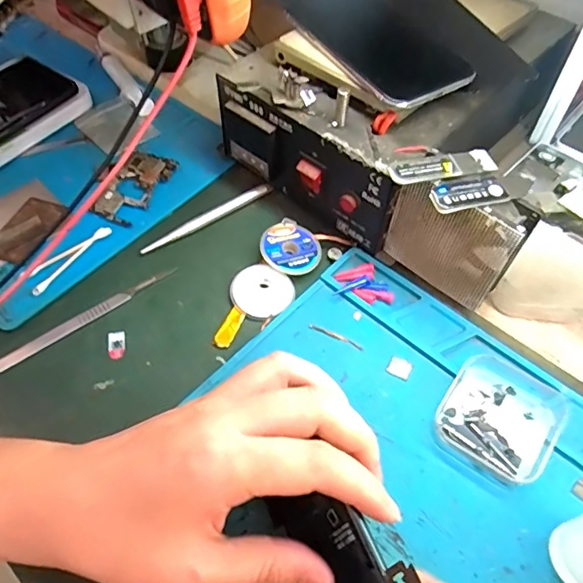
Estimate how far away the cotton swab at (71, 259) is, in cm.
37.1
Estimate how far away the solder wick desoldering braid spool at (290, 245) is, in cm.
37.1
